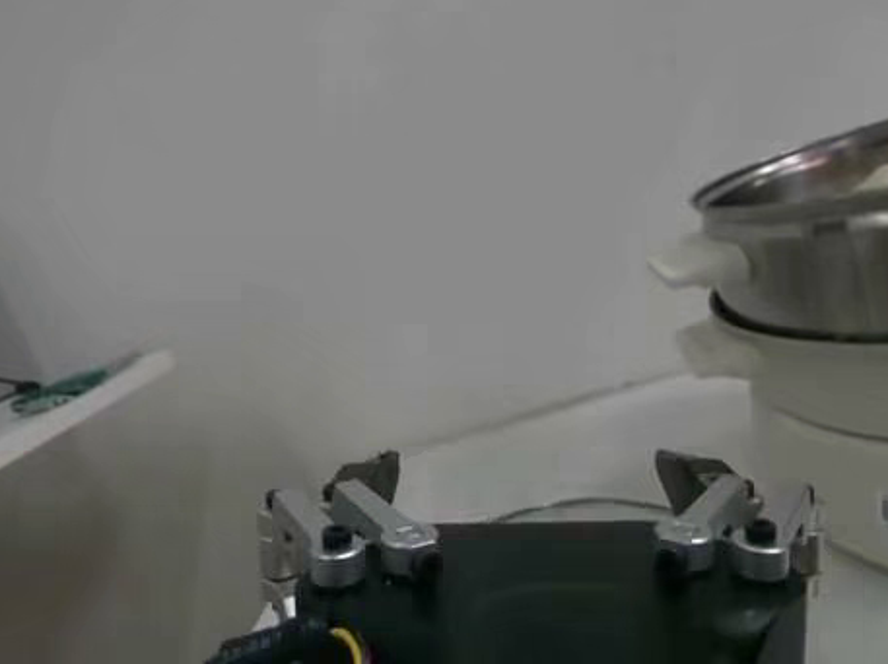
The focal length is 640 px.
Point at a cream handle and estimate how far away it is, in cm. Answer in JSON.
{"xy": [704, 263], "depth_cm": 36.2}
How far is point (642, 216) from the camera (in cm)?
68.5
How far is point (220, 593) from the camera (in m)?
0.800
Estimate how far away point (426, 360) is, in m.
0.728
